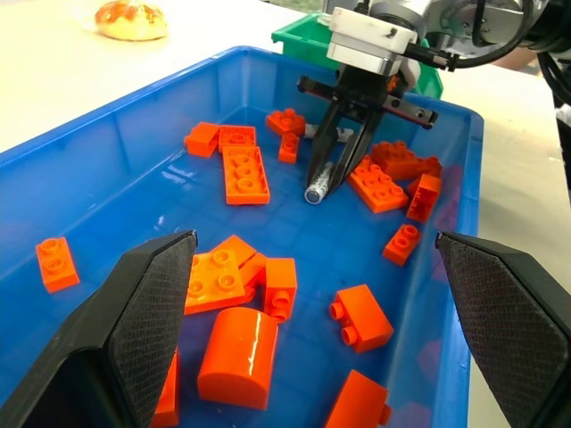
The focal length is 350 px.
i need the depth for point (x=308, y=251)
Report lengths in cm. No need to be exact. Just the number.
22

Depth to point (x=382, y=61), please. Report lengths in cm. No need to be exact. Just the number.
21

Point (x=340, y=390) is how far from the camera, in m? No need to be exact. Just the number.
0.16

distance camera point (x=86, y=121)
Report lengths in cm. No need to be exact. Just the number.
20

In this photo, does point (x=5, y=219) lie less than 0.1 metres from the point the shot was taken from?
No

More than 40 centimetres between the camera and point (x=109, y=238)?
No

